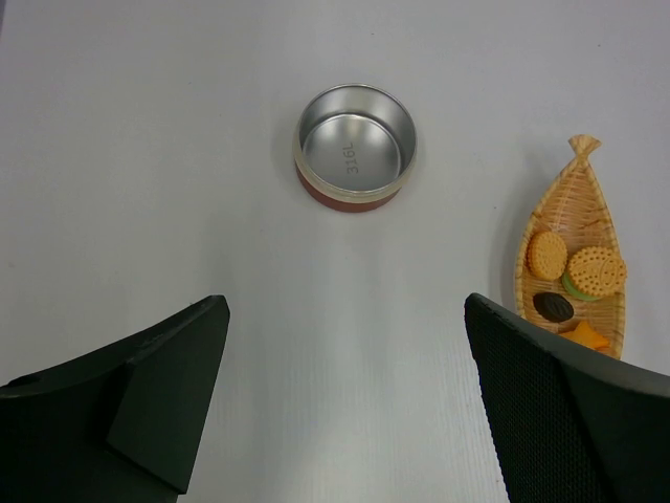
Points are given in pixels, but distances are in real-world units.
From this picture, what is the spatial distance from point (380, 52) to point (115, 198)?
316mm

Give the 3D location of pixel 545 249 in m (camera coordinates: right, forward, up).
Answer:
(0.193, 0.381, 0.002)

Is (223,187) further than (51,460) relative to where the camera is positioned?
Yes

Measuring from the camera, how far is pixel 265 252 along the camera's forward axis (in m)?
0.385

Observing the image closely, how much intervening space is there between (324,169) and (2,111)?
31.9cm

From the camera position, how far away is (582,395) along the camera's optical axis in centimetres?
7.3

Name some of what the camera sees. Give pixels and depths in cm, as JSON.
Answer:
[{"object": "orange tray", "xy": [578, 193], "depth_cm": 39.3}, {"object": "lunch box", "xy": [355, 157], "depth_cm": 40.6}, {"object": "food", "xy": [575, 275], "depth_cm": 37.8}]

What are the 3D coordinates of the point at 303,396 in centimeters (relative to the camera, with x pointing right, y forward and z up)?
(-3.3, 35.7, -12.6)

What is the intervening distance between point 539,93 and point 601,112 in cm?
7.4

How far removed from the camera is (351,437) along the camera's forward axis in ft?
1.155

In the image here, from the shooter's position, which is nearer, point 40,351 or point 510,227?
point 40,351

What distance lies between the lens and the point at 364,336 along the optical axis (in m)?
0.374

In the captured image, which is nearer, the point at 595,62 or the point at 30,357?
the point at 30,357

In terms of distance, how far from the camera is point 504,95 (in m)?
0.454

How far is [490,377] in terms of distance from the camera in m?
0.123

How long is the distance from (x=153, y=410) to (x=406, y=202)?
13.62 inches

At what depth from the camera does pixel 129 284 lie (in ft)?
1.202

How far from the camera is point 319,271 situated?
15.17 inches
